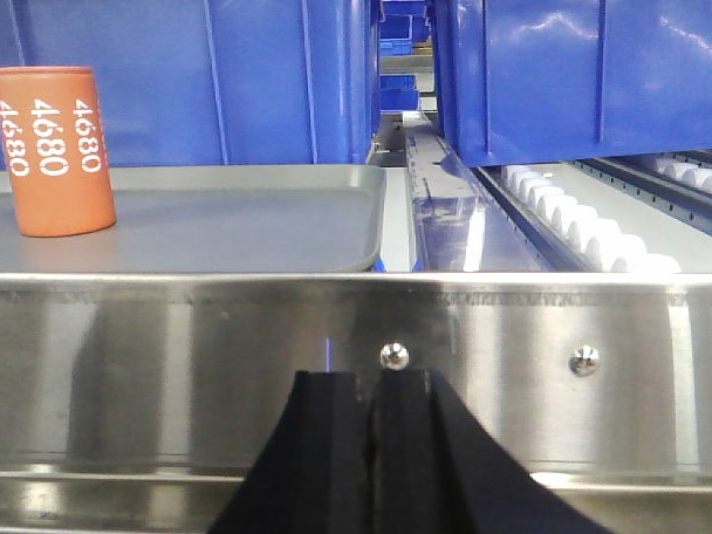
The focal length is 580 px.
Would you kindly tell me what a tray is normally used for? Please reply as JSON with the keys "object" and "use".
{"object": "tray", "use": "holding and carrying items"}
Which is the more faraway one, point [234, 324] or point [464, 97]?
Point [464, 97]
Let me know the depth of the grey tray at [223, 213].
13.6 inches
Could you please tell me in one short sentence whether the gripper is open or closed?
The gripper looks closed.
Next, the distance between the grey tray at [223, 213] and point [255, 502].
11.2 inches
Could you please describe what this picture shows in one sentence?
An orange, cup-shaped object printed with white numbers stands on a grey tray on a shiny metal surface, with large blue panels or bins behind it, rows of white rollers to the right and dark gripper fingers at the bottom.
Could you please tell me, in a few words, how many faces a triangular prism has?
It has five faces.
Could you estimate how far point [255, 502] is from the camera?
3.0 inches
